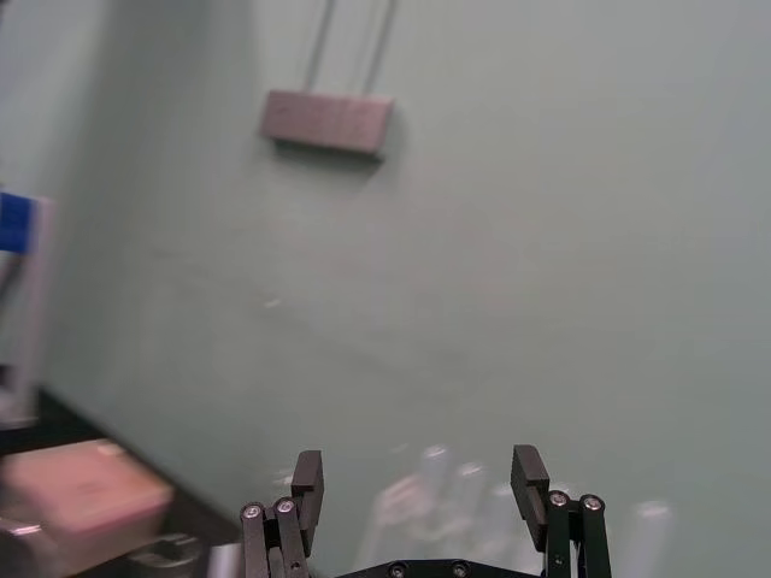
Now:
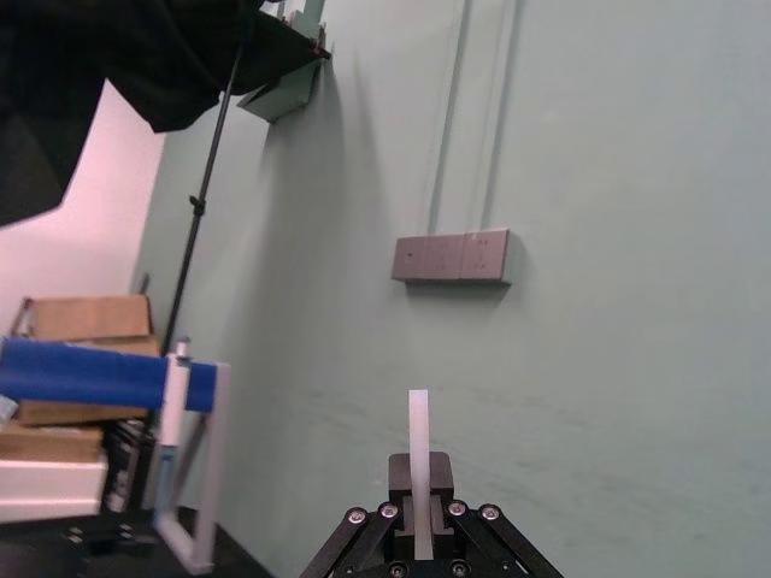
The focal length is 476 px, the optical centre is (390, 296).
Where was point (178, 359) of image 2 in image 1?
out of view
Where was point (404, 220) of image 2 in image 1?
[278, 71]
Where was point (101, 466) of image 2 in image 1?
out of view
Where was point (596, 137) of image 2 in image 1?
[493, 19]
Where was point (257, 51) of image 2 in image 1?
out of view
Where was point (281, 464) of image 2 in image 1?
[114, 324]
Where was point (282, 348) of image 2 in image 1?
[119, 198]
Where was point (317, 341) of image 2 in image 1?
[164, 194]
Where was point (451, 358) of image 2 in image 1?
[314, 228]
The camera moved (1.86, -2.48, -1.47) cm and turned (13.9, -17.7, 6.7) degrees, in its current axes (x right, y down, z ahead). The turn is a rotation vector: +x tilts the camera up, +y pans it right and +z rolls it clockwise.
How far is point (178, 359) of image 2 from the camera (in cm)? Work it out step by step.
Match in image 1: out of view, so can't triangulate
Estimated depth ~ 63.6 cm
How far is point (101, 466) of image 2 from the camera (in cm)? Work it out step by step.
Match in image 1: out of view, so can't triangulate
Estimated depth ~ 151.7 cm
